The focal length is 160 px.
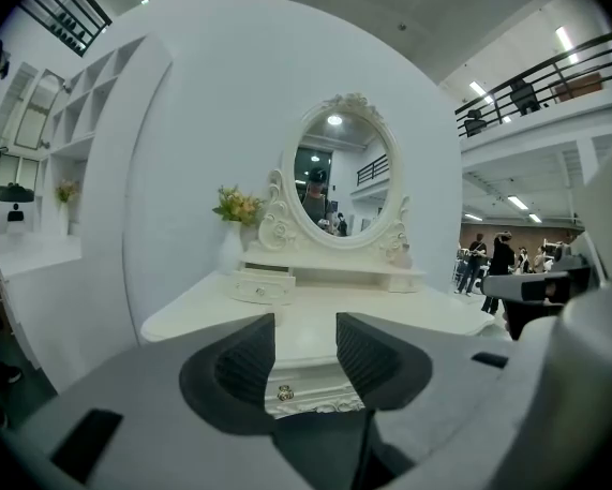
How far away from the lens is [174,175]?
56.2 cm

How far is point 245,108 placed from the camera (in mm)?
556

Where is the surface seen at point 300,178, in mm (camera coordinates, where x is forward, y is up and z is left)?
(622, 269, 21)

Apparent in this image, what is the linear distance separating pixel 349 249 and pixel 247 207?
1.416ft

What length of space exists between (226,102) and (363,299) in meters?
1.002

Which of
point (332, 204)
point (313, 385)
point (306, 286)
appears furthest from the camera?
point (332, 204)

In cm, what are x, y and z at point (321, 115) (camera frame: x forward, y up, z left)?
(56.2, 54.4, -6.5)

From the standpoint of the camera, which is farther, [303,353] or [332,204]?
[332,204]

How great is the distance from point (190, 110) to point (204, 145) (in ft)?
0.756

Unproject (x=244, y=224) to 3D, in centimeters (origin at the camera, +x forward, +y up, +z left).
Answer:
(59.5, 7.7, 23.5)

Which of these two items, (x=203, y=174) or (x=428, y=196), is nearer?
(x=203, y=174)

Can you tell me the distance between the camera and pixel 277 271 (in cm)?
51.9

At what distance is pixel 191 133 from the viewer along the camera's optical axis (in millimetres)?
544

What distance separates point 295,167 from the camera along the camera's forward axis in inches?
24.03

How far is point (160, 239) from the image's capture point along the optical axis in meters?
0.593

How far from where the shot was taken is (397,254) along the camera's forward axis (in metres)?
0.668

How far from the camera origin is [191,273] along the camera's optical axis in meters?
0.632

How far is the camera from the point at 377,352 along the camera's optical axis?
56 millimetres

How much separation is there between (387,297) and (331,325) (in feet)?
0.978

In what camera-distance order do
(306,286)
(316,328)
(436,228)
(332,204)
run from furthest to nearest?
(436,228) > (332,204) > (306,286) > (316,328)

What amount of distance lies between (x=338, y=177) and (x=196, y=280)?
2.532 feet

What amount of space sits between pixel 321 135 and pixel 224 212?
504 mm

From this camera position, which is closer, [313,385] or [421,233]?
[313,385]
